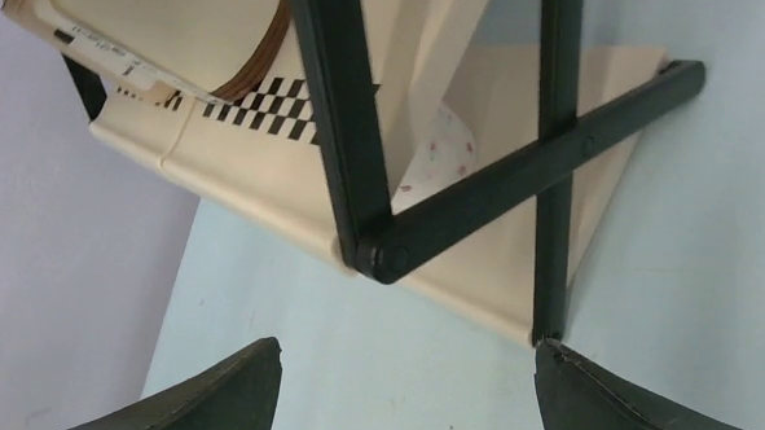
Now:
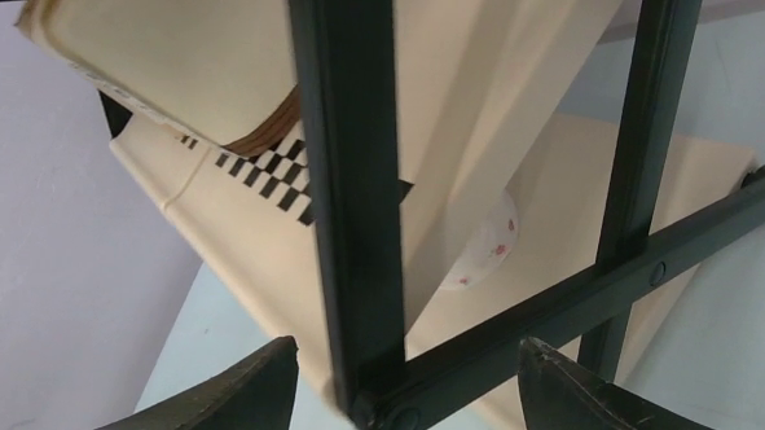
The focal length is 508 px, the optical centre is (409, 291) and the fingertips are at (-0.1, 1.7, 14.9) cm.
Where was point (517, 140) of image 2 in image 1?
[456, 40]
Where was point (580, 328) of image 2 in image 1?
[532, 189]
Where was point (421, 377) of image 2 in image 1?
[406, 224]
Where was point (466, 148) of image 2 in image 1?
[417, 50]
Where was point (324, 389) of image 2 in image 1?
[332, 247]
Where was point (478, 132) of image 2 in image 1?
[425, 37]
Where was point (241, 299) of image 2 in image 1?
[246, 210]
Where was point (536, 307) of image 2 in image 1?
[492, 173]
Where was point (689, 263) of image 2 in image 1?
[614, 137]
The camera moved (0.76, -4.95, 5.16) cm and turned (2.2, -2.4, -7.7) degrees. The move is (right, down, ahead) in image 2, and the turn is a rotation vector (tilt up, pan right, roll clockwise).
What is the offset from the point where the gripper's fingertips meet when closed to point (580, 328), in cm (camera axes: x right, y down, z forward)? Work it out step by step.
Same point in image 1: (532, 189)
Lens distortion: small
With the camera's turn undone = (532, 189) rotated by (-2.2, 2.4, 7.7) degrees = (565, 227)
Parallax in y = 227 − 328 = -101 px
Pixels from centre = 227 − 291 = -64 px
Depth = (focal length × move down − pixels from centre × move ahead) ÷ parallax = (508 × (-4.95) − (-64) × 5.16) ÷ (-101) = (-2514.6 − (-330.24)) ÷ (-101) = -2184.36 ÷ (-101) = 21.6 cm
Right of the camera = (x − centre x) × depth ÷ focal length = (580 − 409) × 21.6 ÷ 508 = 7.3 cm
Down from the camera = (y − centre y) × depth ÷ focal length = (328 − 291) × 21.6 ÷ 508 = 1.6 cm
Offset = (right, down, depth) − fingertips = (7.3, 1.6, 21.6) − (-0.1, 1.7, 14.9) = (7.4, -0.1, 6.7) cm
Between the fingers? no
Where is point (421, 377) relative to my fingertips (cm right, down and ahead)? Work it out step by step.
Same point in image 1: (406, 224)
Lens distortion: small
With the camera's turn undone = (406, 224) rotated by (-2.2, 2.4, 7.7) degrees = (435, 245)
Parallax in y = 245 − 377 = -132 px
Pixels from centre = 245 − 291 = -46 px
Depth = (focal length × move down − pixels from centre × move ahead) ÷ parallax = (508 × (-4.95) − (-46) × 5.16) ÷ (-132) = (-2514.6 − (-237.36)) ÷ (-132) = -2277.24 ÷ (-132) = 17.3 cm
Right of the camera = (x − centre x) × depth ÷ focal length = (421 − 409) × 17.3 ÷ 508 = 0.4 cm
Down from the camera = (y − centre y) × depth ÷ focal length = (377 − 291) × 17.3 ÷ 508 = 2.9 cm
Offset = (right, down, depth) − fingertips = (0.4, 2.9, 17.3) − (-0.1, 1.7, 14.9) = (0.5, 1.2, 2.4) cm
Between the fingers? no
